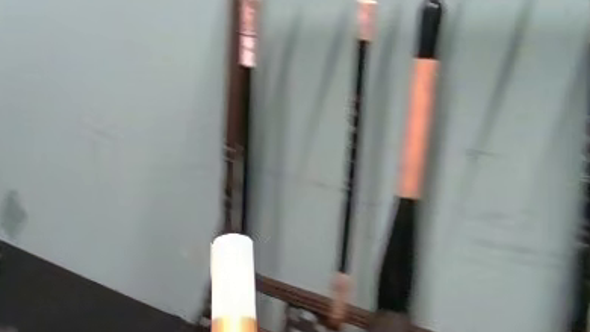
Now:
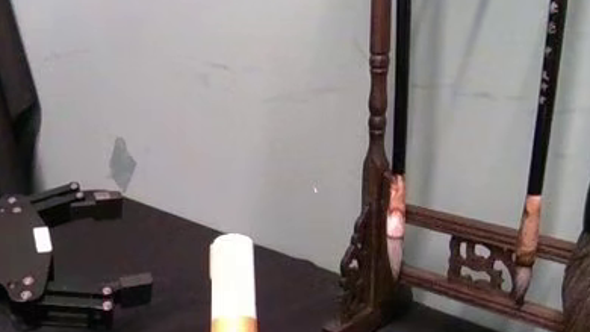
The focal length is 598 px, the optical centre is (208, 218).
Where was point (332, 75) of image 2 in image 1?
[201, 154]
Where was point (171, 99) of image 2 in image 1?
[62, 159]
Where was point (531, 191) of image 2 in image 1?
[338, 269]
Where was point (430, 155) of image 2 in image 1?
[277, 230]
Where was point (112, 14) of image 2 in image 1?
[12, 76]
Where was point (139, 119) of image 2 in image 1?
[32, 174]
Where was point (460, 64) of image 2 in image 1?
[300, 157]
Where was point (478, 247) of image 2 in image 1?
[305, 313]
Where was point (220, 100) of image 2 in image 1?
[105, 166]
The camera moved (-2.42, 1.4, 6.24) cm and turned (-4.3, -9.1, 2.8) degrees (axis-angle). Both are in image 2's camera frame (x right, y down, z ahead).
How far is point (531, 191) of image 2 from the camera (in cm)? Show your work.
In image 1: (338, 269)
Lens distortion: small
Without the rotation = (338, 269) rotated by (4.3, 9.1, -2.8) degrees = (443, 216)
Disparity in x = 443 − 531 = -88 px
Pixels from centre = 443 − 208 = 235 px
Depth = (focal length × move right − pixels from centre × move ahead) ÷ disparity = (598 × (-2.42) − 235 × 6.24) ÷ (-88) = (-1447.16 − 1466.4) ÷ (-88) = -2913.56 ÷ (-88) = 33.1 cm
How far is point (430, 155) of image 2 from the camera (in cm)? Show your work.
In image 1: (277, 230)
Lens distortion: small
Without the rotation = (277, 230) rotated by (4.3, 9.1, -2.8) degrees = (375, 179)
Disparity in x = 375 − 430 = -55 px
Pixels from centre = 375 − 208 = 167 px
Depth = (focal length × move right − pixels from centre × move ahead) ÷ disparity = (598 × (-2.42) − 167 × 6.24) ÷ (-55) = (-1447.16 − 1042.08) ÷ (-55) = -2489.24 ÷ (-55) = 45.3 cm
